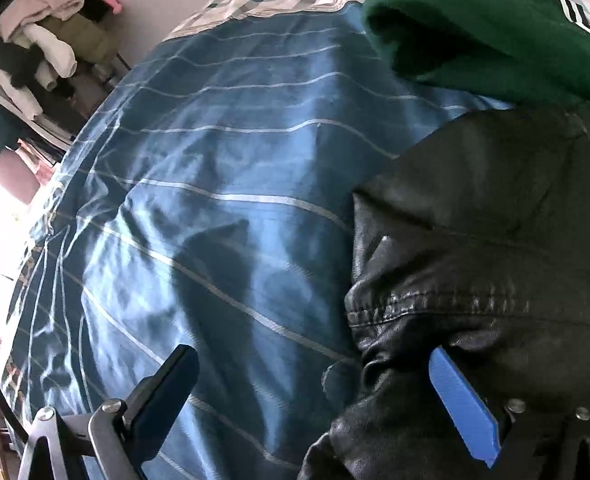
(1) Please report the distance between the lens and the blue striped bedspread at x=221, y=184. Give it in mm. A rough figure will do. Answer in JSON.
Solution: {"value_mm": 211}
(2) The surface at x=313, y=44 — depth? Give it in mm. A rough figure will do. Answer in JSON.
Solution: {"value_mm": 279}
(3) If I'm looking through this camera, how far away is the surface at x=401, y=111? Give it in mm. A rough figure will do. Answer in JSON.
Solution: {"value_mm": 204}
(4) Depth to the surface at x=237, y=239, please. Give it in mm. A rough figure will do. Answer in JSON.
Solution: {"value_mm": 180}
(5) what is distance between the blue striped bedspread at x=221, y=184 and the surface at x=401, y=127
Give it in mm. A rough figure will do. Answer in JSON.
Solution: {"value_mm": 148}
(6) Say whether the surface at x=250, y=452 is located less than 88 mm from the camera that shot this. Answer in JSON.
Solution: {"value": false}
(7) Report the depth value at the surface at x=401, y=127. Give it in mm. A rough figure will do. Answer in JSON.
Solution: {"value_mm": 197}
